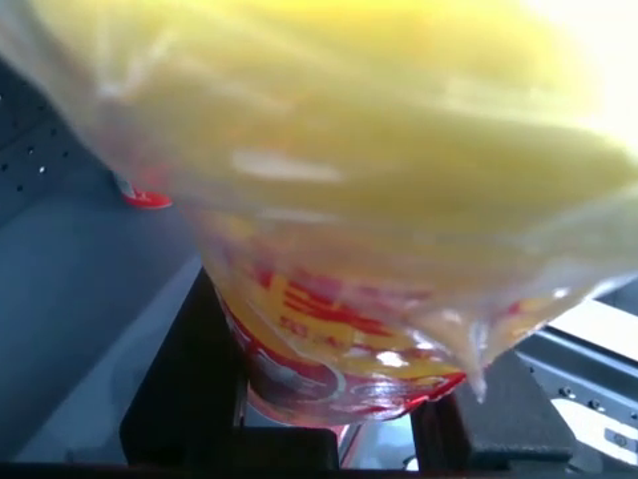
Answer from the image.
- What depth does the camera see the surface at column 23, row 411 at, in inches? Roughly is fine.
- About 10 in.
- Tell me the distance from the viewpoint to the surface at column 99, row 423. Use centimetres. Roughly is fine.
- About 25 cm.
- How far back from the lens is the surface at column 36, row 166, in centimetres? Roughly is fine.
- About 33 cm.
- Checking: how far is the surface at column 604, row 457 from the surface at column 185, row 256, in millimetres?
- About 370 mm.
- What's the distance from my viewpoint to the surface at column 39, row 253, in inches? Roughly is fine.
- About 12 in.
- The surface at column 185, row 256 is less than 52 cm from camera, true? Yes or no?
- Yes.
